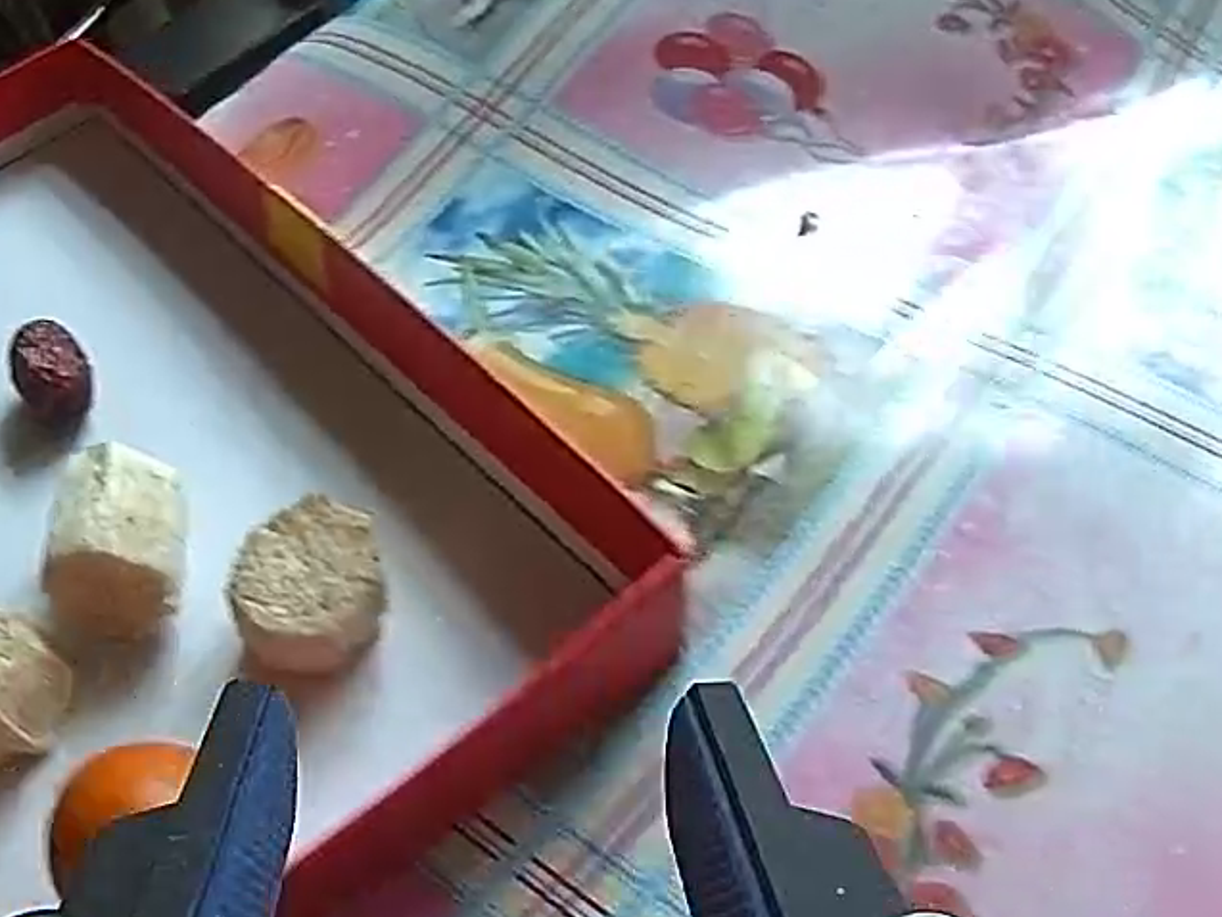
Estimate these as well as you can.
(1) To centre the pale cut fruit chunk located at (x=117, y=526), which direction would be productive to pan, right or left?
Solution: left
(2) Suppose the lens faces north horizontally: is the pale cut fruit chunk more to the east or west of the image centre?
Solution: west
